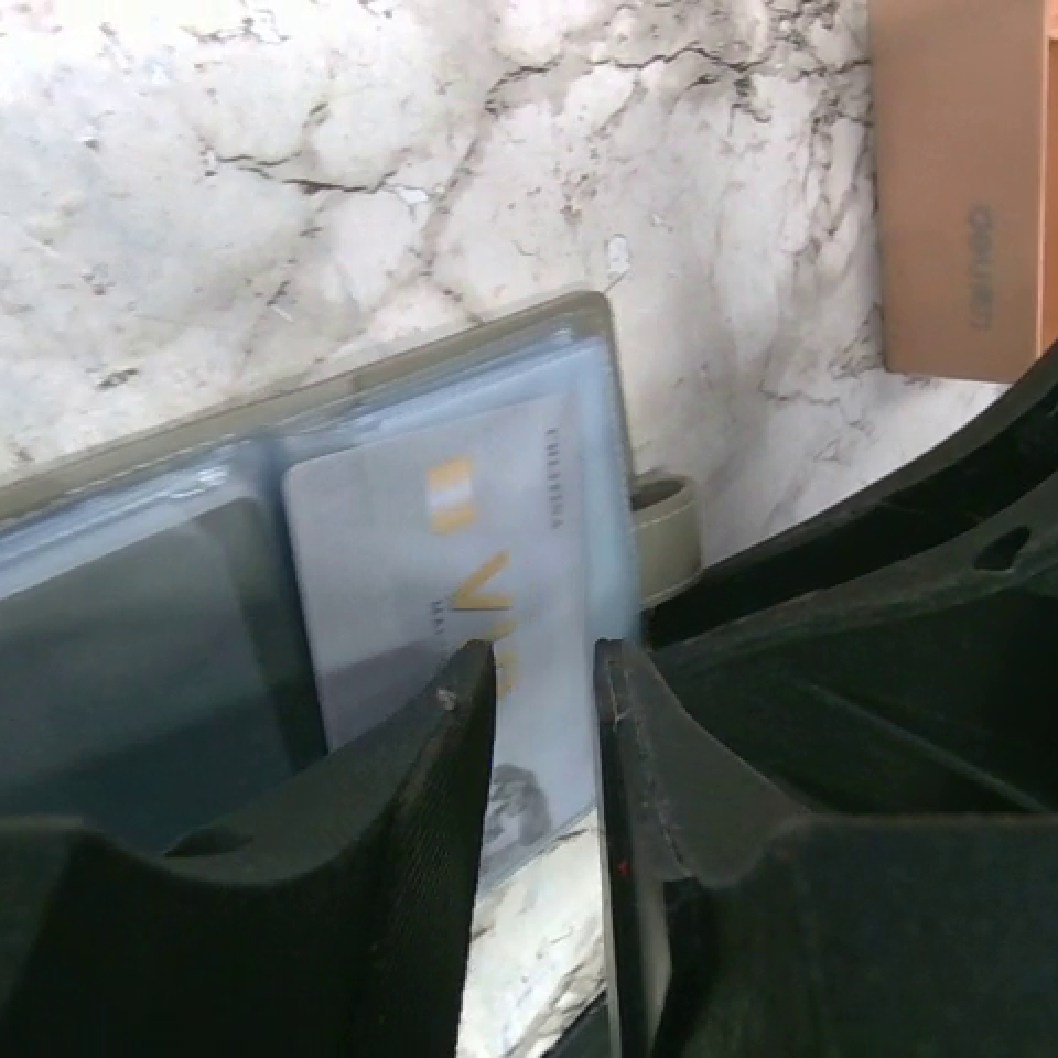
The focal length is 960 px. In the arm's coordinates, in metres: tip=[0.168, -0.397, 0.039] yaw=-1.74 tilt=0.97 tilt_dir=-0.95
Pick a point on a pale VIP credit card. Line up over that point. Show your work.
Pale VIP credit card: pixel (435, 516)
Going straight down, the gripper lands at: (428, 617)
Error right in the image ≈ -0.008 m
Error up in the image ≈ 0.021 m
Image right, in the arm's axes = (cos(yaw), sin(yaw)) = (cos(-1.74), sin(-1.74)) = (-0.168, -0.986)
Image up, in the arm's axes = (-sin(yaw), cos(yaw)) = (0.986, -0.168)
Move = error right × image right + error up × image up = -0.008 × (-0.168, -0.986) + 0.021 × (0.986, -0.168) = (0.022, 0.004) m
New position = tip + move = (0.168, -0.397) + (0.022, 0.004) = (0.190, -0.393) m
Length of the move = √(0.022² + 0.004²) = 0.022 m
Lined up already (within 0.02 m)? 0.022 ≥ 0.02, so no
